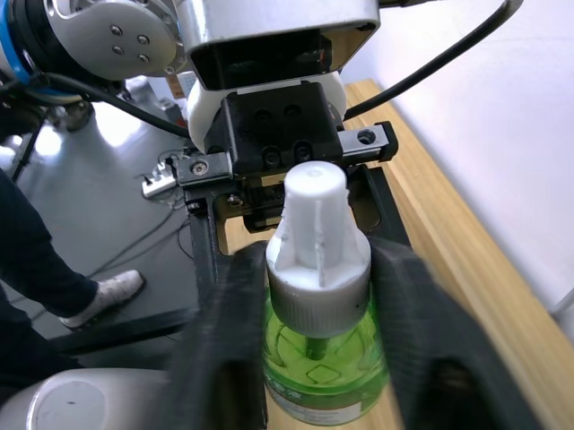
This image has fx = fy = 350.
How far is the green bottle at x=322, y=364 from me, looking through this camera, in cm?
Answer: 9.6cm
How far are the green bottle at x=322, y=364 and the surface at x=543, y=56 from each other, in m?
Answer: 0.284m
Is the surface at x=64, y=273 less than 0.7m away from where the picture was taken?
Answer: Nope
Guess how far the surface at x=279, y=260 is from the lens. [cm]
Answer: 8.1cm
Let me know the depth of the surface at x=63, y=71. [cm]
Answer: 19.7cm
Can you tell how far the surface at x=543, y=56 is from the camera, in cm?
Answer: 25.4cm
